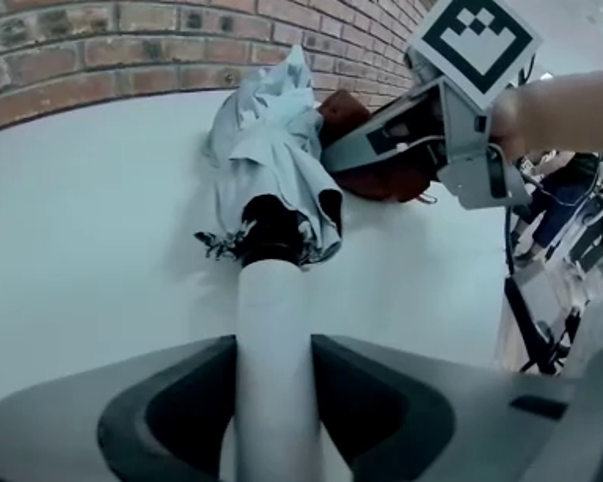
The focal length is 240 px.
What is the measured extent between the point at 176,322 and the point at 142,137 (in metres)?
0.261

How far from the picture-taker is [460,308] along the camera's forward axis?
0.175 m

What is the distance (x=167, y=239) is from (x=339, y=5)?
86.4 centimetres

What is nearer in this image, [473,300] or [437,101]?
[437,101]

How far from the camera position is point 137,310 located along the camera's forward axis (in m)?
0.115

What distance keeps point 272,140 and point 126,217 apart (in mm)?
130

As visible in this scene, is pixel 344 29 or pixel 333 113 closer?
pixel 333 113

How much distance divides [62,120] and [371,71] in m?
1.106

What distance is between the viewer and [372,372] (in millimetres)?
73

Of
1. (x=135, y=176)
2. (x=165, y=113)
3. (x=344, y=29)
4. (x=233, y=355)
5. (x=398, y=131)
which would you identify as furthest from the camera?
(x=344, y=29)

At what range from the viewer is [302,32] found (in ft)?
1.730

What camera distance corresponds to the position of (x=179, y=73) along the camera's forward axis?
38.2 centimetres

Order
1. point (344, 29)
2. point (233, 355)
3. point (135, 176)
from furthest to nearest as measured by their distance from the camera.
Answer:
point (344, 29), point (135, 176), point (233, 355)

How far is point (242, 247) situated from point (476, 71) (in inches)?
6.61

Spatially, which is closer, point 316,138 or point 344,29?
point 316,138

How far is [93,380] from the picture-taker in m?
0.090

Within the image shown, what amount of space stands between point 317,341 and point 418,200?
0.247m

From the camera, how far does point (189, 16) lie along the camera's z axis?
0.314 m

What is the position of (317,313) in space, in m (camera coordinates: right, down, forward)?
(0.011, 0.045, 0.147)

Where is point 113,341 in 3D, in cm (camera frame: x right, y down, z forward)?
(-9.6, 5.6, 9.9)

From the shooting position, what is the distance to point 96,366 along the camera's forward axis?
8.6cm

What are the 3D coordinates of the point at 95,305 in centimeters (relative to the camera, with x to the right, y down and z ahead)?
(-11.7, 4.0, 10.7)

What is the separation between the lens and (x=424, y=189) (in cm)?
20.4
